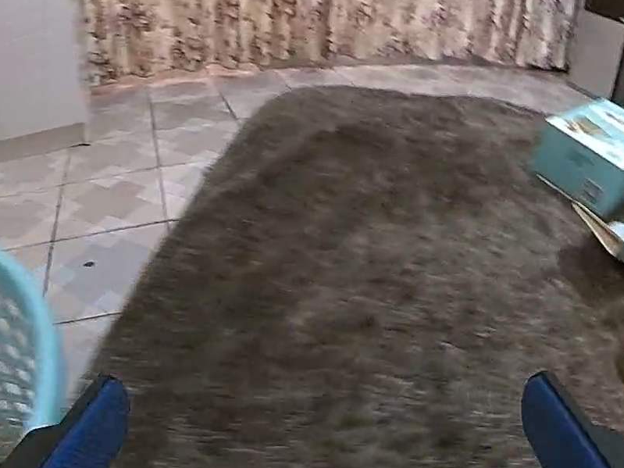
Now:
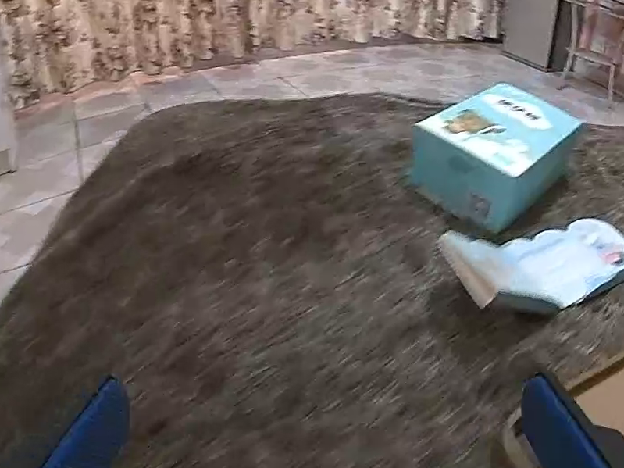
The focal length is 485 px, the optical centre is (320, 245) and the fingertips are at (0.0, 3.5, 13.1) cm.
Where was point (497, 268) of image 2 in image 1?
[614, 235]
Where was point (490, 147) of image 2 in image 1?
[603, 146]
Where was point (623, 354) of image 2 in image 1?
out of view
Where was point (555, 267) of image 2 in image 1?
out of view
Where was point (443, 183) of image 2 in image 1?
[560, 173]
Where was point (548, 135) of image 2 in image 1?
out of view
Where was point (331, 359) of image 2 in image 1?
[494, 287]
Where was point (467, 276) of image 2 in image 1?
[600, 232]
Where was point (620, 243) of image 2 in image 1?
out of view
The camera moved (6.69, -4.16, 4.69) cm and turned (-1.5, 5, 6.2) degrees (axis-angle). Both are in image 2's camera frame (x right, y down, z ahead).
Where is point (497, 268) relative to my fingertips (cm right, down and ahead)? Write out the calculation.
In image 1: (614, 235)
Lens distortion: too large to triangulate
Estimated depth ≈ 21.4 cm
Right of the camera ≈ 8.2 cm
Down from the camera ≈ 1.1 cm
From the fingertips = (right, down, depth) - fingertips = (8.2, 1.1, 21.4) - (0.0, 3.5, 13.1) = (8.2, -2.4, 8.3) cm
Between the fingers? no
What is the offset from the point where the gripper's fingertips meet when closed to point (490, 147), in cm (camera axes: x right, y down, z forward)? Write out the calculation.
In image 1: (603, 146)
Lens distortion: too large to triangulate
Estimated depth ≈ 26.6 cm
Right of the camera ≈ 9.9 cm
Down from the camera ≈ -5.7 cm
From the fingertips = (right, down, depth) - fingertips = (9.9, -5.7, 26.6) - (0.0, 3.5, 13.1) = (9.9, -9.2, 13.5) cm
Between the fingers? no
